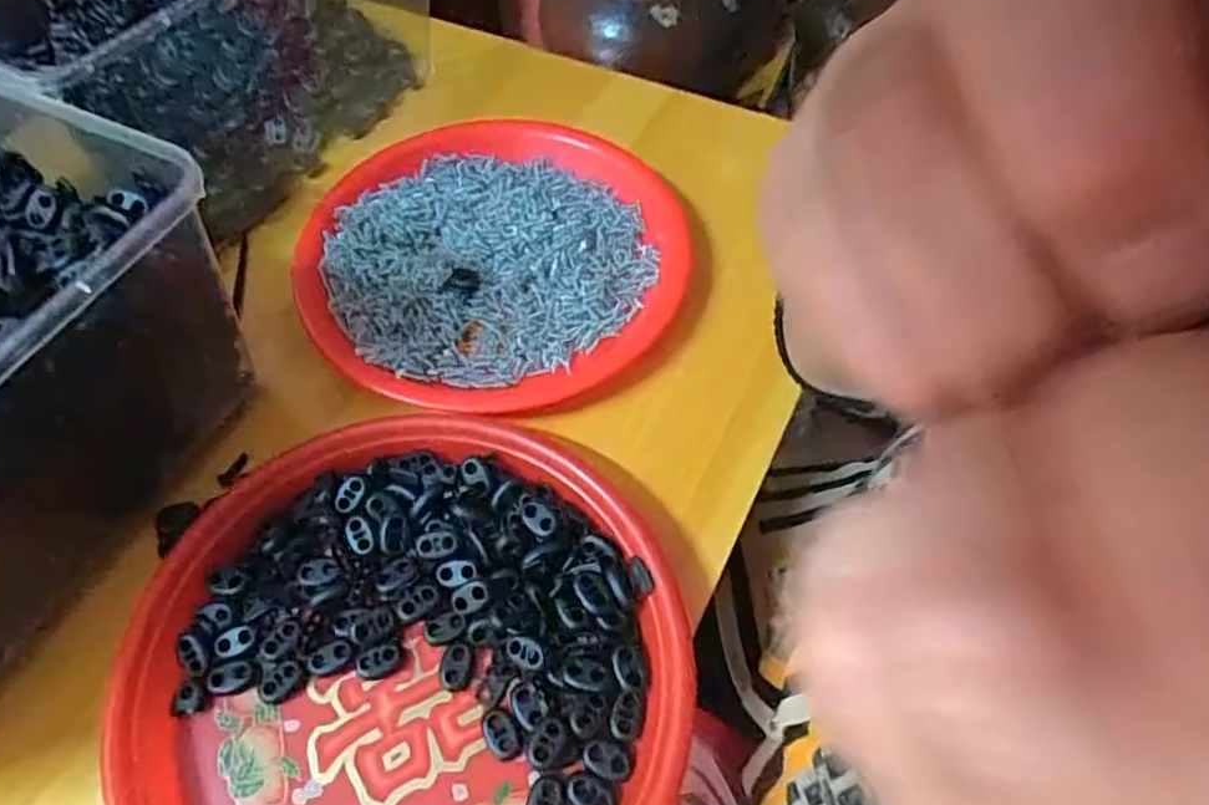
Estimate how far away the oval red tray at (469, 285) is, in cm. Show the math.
Endpoints: (291, 268), (693, 268)
Physical size ~ 24.0 cm
Size in the image = 693 - 291 = 402 px
Focal length ~ 720 px
Depth = focal length * physical size / size in the image = 720 * 24.0 / 402 = 43.0 cm
